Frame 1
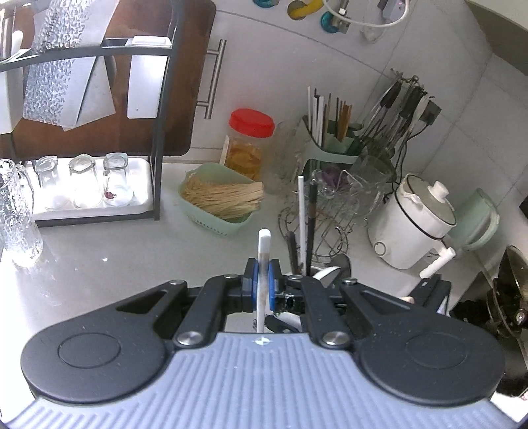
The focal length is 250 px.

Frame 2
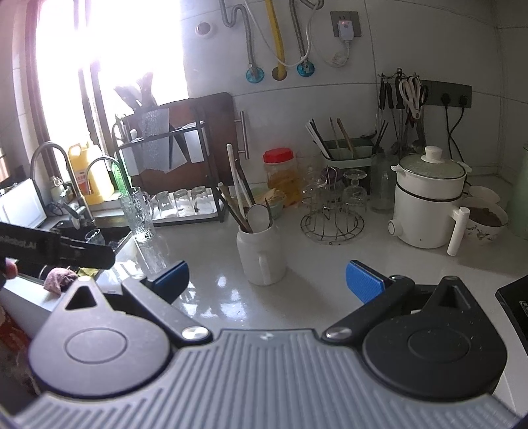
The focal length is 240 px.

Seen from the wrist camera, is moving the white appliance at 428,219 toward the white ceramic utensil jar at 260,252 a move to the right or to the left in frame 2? left
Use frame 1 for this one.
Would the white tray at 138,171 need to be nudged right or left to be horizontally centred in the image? right
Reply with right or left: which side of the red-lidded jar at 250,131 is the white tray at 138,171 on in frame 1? left
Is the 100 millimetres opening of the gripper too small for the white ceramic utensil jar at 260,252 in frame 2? No.
